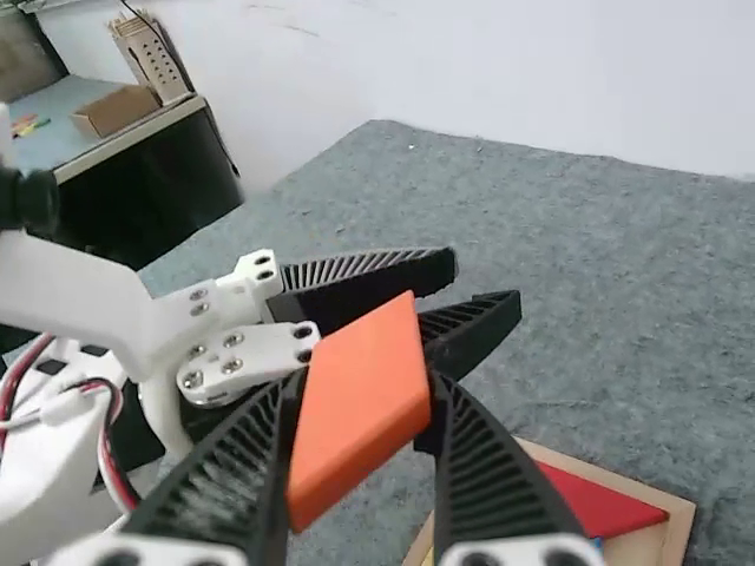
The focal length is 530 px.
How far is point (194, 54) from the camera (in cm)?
122.0
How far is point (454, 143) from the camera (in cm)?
67.8
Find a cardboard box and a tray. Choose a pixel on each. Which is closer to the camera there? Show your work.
Cardboard box: at (112, 112), depth: about 131.9 cm
Tray: at (675, 519), depth: about 29.2 cm
Comparison: 29.2 < 131.9
Closer: tray
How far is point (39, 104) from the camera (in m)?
1.655
